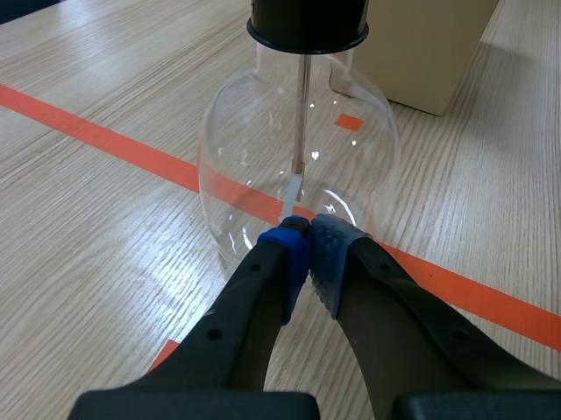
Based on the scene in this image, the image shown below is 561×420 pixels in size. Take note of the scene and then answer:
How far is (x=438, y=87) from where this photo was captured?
26.6 cm

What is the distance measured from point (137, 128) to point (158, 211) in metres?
0.089

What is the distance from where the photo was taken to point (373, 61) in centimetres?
27.5

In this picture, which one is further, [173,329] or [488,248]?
[488,248]

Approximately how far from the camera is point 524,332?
168mm

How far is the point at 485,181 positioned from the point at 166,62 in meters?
0.292

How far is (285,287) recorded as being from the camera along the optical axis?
120mm

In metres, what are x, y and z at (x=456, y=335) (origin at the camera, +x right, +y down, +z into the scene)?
(0.039, 0.027, 0.076)

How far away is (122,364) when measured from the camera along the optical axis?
15.3cm

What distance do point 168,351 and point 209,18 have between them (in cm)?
37.1

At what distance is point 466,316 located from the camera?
171 mm

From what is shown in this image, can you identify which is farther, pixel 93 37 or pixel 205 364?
pixel 93 37

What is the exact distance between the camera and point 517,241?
20.3 cm

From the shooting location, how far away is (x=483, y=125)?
0.910 ft

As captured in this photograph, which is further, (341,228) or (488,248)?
(488,248)

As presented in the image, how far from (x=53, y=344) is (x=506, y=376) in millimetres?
178

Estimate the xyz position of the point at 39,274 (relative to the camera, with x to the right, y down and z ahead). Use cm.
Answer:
(-12.9, 3.0, 18.0)
